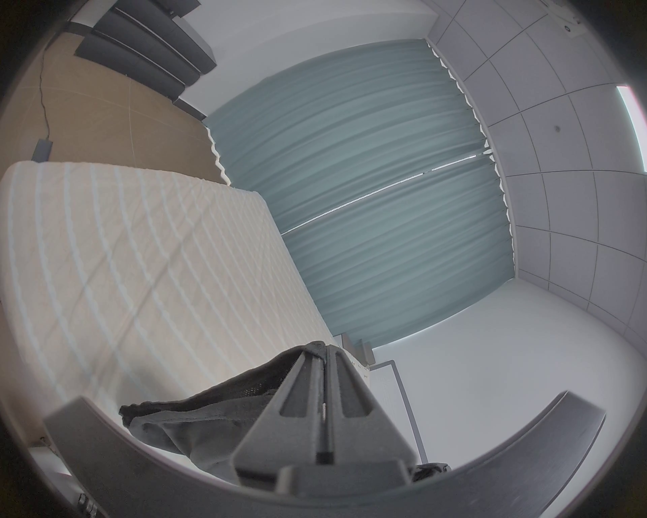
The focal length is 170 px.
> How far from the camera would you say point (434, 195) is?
1.52 m, roughly.
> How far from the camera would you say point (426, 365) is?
1.42 m, roughly.
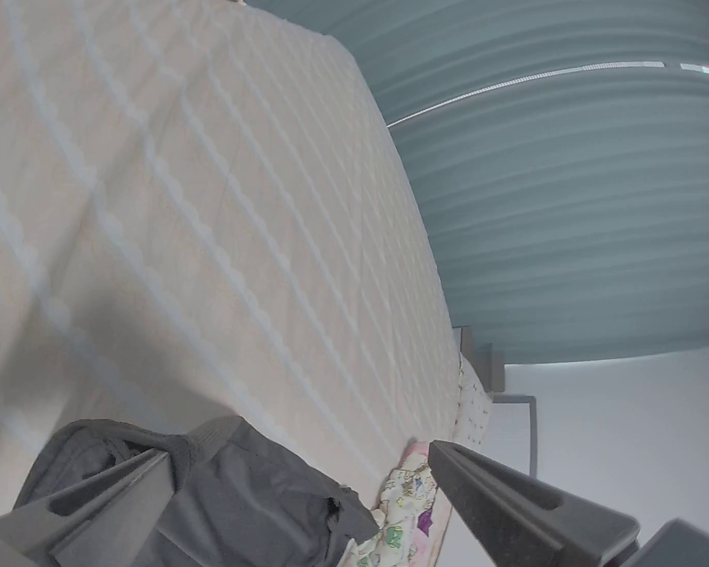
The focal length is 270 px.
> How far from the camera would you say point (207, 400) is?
0.21 m, roughly.
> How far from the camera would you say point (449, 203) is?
1.38 m, roughly.
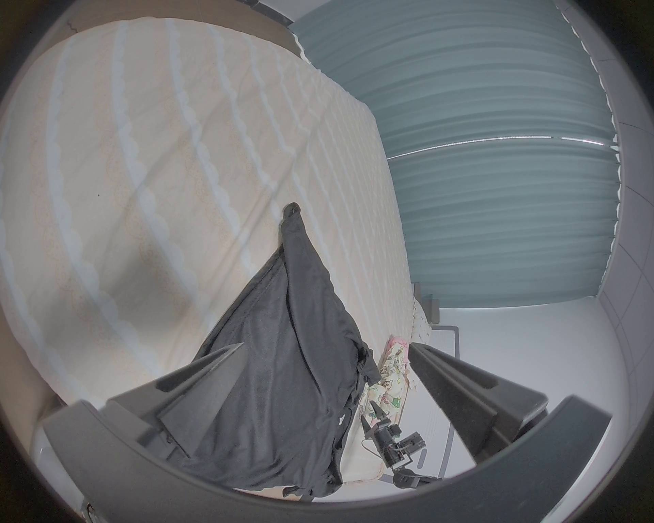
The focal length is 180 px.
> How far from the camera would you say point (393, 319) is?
0.82 m, roughly.
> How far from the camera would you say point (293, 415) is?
0.23 m, roughly.
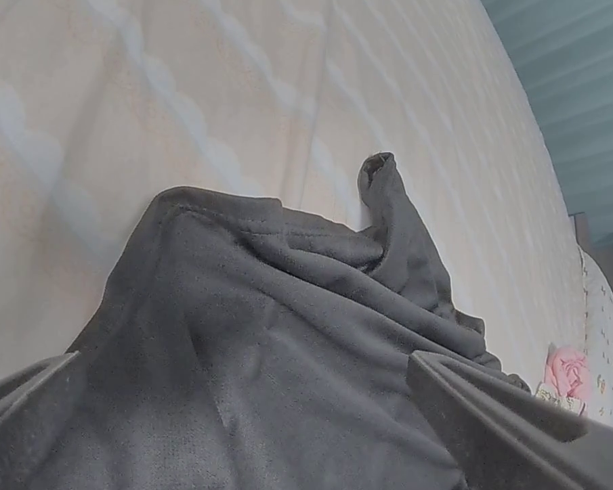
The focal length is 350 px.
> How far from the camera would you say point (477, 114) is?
0.53 m, roughly.
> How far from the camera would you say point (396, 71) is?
0.34 m, roughly.
